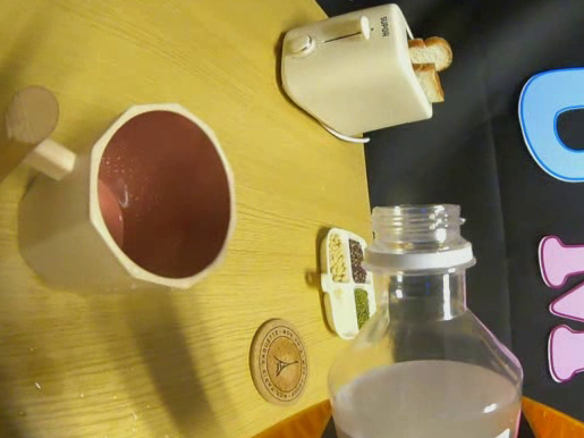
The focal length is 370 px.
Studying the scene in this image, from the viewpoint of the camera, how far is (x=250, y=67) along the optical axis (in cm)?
42.5

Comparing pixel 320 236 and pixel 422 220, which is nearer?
pixel 422 220

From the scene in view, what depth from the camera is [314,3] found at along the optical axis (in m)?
0.692

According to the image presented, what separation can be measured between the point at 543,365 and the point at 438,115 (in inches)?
24.65

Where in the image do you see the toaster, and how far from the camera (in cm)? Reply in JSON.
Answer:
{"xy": [355, 70], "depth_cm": 38.7}

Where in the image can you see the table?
[155,5]

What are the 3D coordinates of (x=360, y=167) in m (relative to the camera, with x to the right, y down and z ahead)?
(0.117, -0.105, 0.648)

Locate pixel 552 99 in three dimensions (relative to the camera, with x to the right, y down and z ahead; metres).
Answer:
(0.487, -0.293, 0.570)

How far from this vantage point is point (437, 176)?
0.672m

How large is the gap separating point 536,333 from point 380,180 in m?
0.469

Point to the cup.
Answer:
(137, 201)

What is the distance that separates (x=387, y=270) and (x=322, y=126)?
0.495 meters

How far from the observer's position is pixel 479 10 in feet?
2.125

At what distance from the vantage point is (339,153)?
1.924 feet

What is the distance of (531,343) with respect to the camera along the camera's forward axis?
0.564 metres

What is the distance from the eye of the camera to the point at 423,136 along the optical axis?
0.689 meters

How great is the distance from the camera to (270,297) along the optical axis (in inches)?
13.41

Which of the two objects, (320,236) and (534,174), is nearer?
(320,236)

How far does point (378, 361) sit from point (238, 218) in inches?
10.25

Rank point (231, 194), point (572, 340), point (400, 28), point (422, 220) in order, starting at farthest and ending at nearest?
1. point (572, 340)
2. point (400, 28)
3. point (231, 194)
4. point (422, 220)
